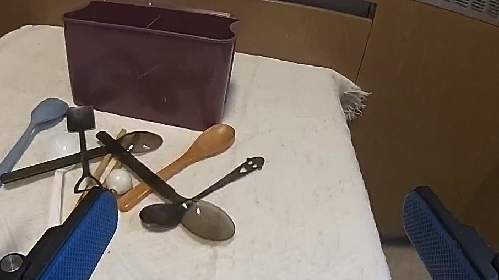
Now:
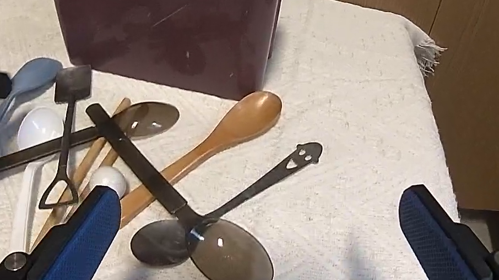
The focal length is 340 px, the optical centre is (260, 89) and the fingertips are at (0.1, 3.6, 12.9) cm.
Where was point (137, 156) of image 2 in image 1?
[138, 164]
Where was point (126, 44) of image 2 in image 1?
[117, 91]
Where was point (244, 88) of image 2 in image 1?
[208, 122]
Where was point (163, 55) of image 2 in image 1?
[147, 100]
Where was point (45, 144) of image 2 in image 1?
[67, 158]
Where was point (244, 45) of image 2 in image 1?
[208, 92]
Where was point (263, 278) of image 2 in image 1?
[229, 231]
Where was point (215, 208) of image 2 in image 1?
[193, 195]
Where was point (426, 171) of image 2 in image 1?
[342, 174]
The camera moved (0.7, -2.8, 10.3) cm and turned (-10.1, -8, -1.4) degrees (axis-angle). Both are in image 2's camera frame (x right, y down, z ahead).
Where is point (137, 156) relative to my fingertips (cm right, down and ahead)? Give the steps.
Match in image 1: (138, 164)
Lens distortion: small
Without the rotation = (138, 164) rotated by (10.1, 8, 1.4) degrees = (190, 99)
Shift in y = 99 - 156 = -57 px
Pixels from centre = 99 - 89 = 10 px
Depth = (focal length * move down - pixels from centre * move ahead) / shift = (340 * (-2.8) - 10 * 10.3) / (-57) = (-952 - 103) / (-57) = -1055 / (-57) = 18.5 cm
Right of the camera: about -7.1 cm
Down from the camera: about 3.9 cm
From the fingertips = (right, down, depth) - fingertips = (-7.1, 3.9, 18.5) - (0.1, 3.6, 12.9) = (-7.2, 0.3, 5.6) cm
Between the fingers? no
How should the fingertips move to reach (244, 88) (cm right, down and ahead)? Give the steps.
Match in image 1: (208, 122)
Lens distortion: small
Without the rotation = (208, 122) rotated by (10.1, 8, 1.4) degrees = (256, 61)
Shift in y = 61 - 88 = -27 px
Pixels from centre = 61 - 89 = -28 px
Depth = (focal length * move down - pixels from centre * move ahead) / shift = (340 * (-2.8) - (-28) * 10.3) / (-27) = (-952 - (-288.4)) / (-27) = -663.6 / (-27) = 24.6 cm
Right of the camera = (x - centre x) * depth / focal length = (244 - 260) * 24.6 / 340 = -1.2 cm
Down from the camera = (y - centre y) * depth / focal length = (88 - 89) * 24.6 / 340 = -0.1 cm
From the fingertips = (right, down, depth) - fingertips = (-1.2, -0.1, 24.6) - (0.1, 3.6, 12.9) = (-1.3, -3.7, 11.7) cm
Between the fingers? no
